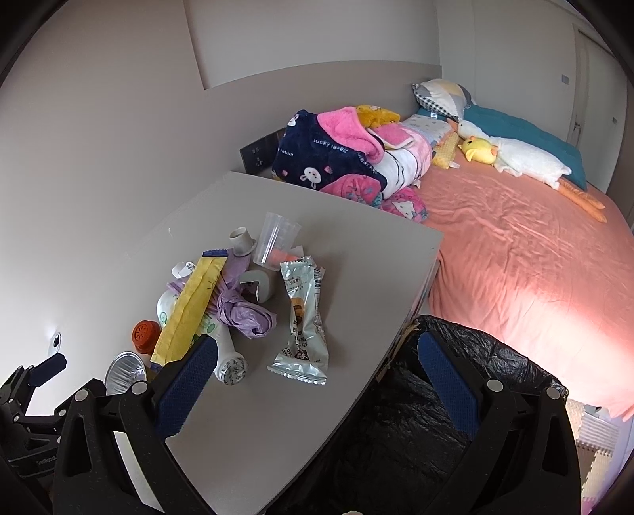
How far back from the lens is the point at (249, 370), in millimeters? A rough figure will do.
223 millimetres

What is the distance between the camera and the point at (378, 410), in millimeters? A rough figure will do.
391 millimetres

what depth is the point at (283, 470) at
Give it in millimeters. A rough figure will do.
154 millimetres

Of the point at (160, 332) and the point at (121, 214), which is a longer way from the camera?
The point at (121, 214)

